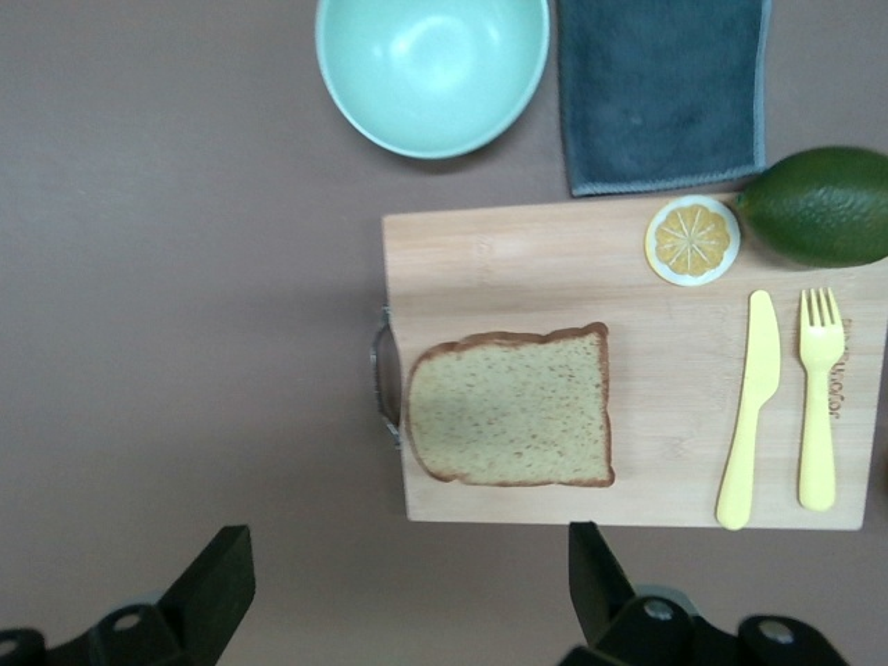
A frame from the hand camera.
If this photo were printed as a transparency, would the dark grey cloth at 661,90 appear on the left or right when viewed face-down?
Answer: left
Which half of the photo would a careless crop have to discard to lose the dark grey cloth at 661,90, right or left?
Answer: right
